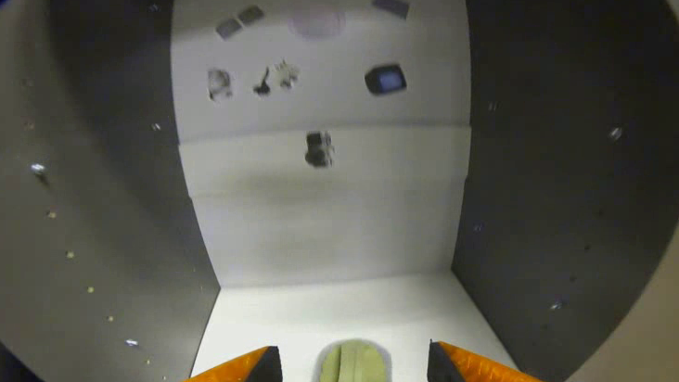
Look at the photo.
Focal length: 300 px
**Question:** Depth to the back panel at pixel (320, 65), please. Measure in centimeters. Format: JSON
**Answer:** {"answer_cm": 30.8}

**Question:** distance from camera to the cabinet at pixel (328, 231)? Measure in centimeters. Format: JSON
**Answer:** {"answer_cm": 37.3}

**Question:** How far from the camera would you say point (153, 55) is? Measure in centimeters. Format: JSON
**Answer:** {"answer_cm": 24.6}

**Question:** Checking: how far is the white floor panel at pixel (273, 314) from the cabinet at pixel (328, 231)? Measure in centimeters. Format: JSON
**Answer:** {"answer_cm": 13.8}

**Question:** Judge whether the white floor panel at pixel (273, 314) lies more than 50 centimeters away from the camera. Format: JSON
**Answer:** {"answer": false}

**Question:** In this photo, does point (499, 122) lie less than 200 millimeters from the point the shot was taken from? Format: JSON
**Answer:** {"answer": false}

